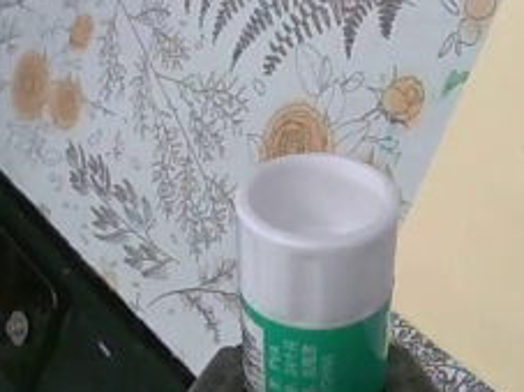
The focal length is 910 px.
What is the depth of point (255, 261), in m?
0.105
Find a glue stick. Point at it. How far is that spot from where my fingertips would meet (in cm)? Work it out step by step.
Where the fingertips would meet: pixel (320, 364), depth ~ 14.9 cm
Glue stick: pixel (315, 213), depth ~ 10.4 cm
Ahead = object depth - fingertip depth = 10.4 - 14.9 = -4.5 cm
Right of the fingertips ~ 0.0 cm
Down from the fingertips ~ -2.3 cm
Straight-line distance = sqrt(ahead**2 + right**2 + down**2) = sqrt((-4.5)**2 + 0.0**2 + (-2.3)**2) = 5.1 cm
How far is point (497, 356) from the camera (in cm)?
30.1
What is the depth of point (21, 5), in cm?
51.8
